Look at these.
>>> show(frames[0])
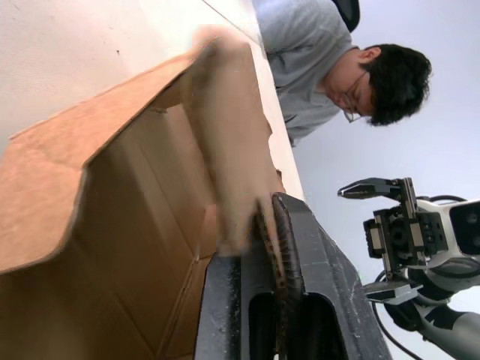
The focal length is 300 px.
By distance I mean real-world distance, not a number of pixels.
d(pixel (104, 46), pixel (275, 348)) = 6.7 in.
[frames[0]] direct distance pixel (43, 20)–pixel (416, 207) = 11.4 in.
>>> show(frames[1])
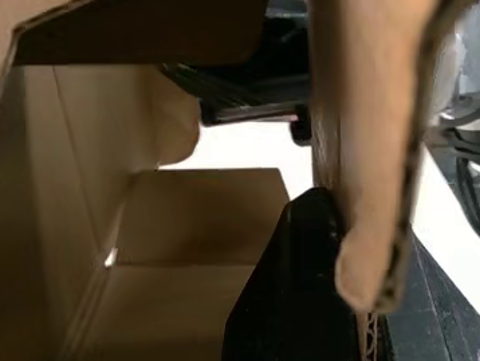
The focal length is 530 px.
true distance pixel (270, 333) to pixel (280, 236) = 0.7 in.
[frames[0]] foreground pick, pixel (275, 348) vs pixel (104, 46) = Pixel (275, 348).
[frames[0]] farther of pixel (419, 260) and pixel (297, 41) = Pixel (297, 41).
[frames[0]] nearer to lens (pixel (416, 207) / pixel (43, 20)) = Pixel (43, 20).
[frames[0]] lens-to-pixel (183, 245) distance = 5.8 in.
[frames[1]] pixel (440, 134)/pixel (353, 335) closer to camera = Pixel (353, 335).
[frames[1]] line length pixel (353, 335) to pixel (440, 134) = 10.5 in.
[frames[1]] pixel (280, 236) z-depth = 3.1 in.
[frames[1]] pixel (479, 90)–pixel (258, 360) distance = 9.7 in.
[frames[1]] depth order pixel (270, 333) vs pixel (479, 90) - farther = Pixel (479, 90).
